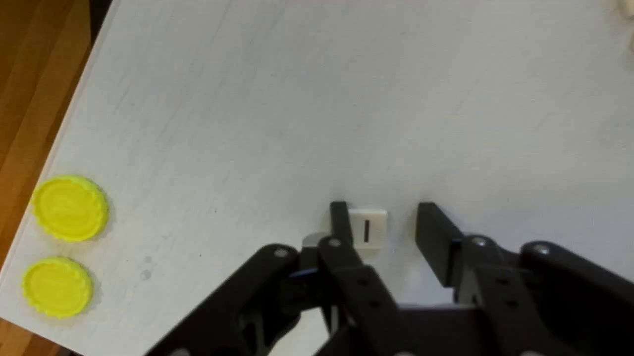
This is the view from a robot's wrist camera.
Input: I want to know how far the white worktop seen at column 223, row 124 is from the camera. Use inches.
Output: 6.3 inches.
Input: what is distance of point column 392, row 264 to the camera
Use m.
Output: 0.180 meters.
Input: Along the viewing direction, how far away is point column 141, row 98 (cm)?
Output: 15.7 centimeters.
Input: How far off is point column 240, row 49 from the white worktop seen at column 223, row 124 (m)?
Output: 0.032 meters.
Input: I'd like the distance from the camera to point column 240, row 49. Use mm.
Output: 151 millimeters.
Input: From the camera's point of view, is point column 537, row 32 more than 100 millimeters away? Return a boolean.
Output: True
